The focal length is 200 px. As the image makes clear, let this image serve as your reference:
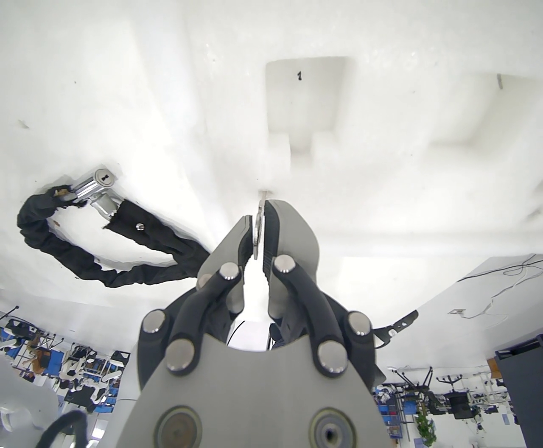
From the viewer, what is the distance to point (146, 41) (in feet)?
0.331

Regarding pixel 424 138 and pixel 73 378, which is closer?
pixel 424 138

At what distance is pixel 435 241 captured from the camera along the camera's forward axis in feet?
0.636

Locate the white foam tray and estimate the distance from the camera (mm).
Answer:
(305, 102), 119 mm

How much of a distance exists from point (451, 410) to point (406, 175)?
5.939m

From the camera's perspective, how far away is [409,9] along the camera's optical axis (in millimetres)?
83

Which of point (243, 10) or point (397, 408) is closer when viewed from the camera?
point (243, 10)

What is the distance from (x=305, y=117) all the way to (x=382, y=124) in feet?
0.162

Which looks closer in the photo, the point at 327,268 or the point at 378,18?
the point at 378,18

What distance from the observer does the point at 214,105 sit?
124 mm

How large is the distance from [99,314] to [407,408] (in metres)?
5.433

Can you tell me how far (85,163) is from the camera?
16.2cm

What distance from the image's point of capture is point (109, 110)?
130 mm

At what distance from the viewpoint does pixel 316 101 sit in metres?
0.117

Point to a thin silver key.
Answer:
(257, 231)

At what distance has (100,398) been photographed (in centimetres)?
393.3

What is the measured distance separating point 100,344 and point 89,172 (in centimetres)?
603.8

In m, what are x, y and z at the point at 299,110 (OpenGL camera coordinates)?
(0.022, 0.064, -0.122)

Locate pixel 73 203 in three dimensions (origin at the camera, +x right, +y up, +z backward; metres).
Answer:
(-0.174, 0.010, -0.176)
